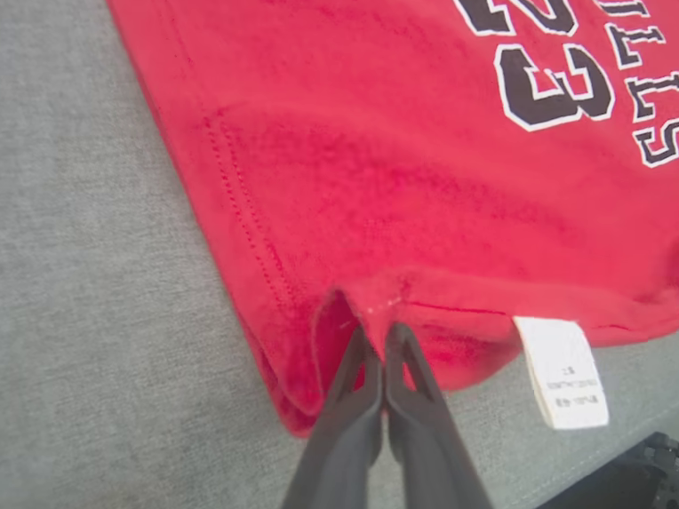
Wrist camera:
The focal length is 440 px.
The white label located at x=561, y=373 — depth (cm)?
Roughly 11.5cm.

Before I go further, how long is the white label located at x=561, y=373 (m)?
Roughly 0.031m.

